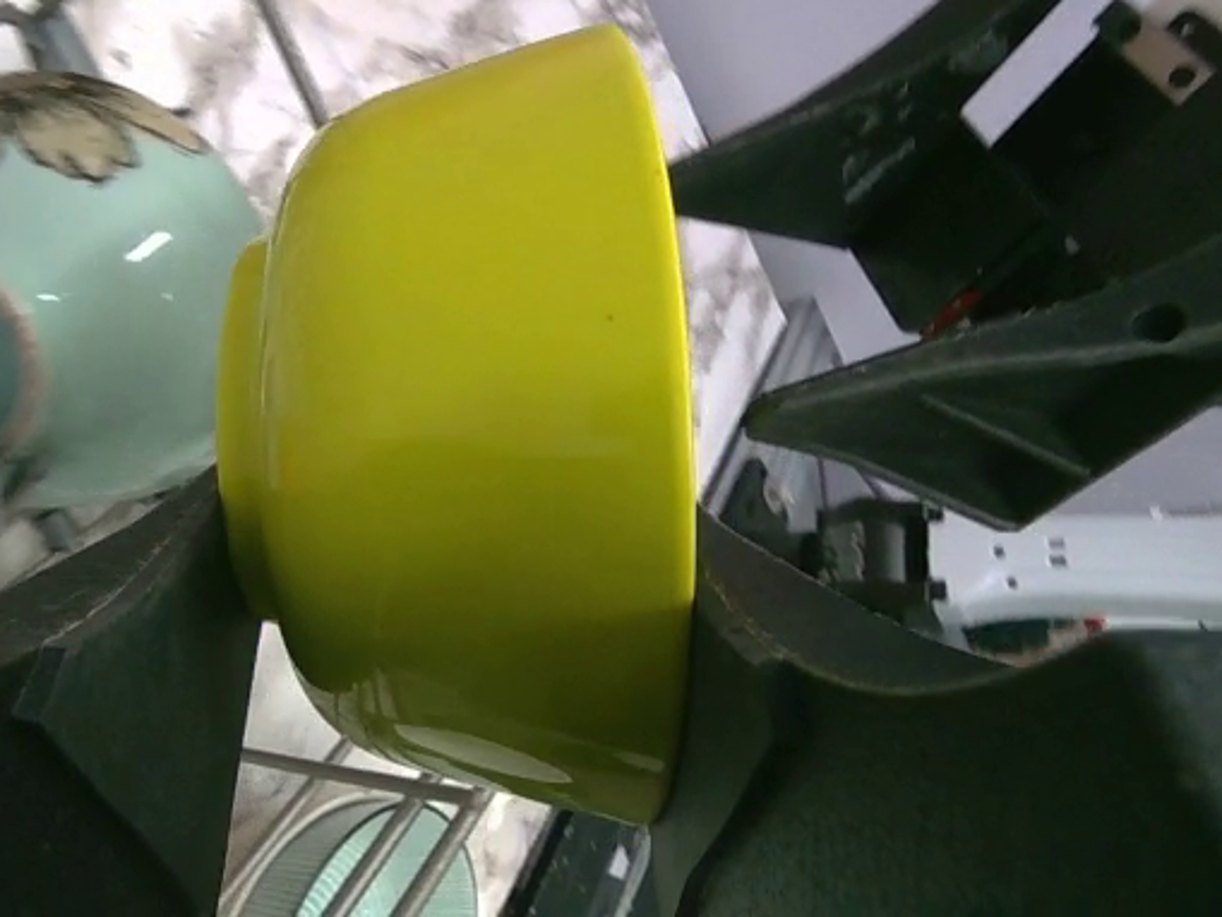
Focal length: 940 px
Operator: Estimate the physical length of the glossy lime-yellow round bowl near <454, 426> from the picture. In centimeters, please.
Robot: 8.5 cm
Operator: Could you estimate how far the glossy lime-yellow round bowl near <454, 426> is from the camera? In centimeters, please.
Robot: 9.3 cm
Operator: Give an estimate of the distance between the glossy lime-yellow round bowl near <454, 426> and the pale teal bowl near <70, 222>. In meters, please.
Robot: 0.151 m
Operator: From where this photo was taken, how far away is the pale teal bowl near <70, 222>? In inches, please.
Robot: 8.2 in
